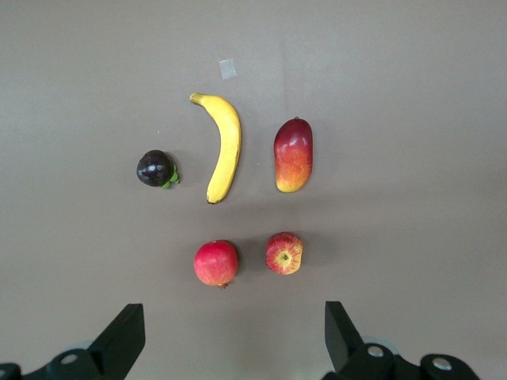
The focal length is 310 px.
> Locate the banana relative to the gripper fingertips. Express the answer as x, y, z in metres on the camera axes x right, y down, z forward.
(-0.044, -0.194, 0.337)
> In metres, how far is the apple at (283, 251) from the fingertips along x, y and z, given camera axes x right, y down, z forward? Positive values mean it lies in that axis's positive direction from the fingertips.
(0.057, 0.035, 0.350)
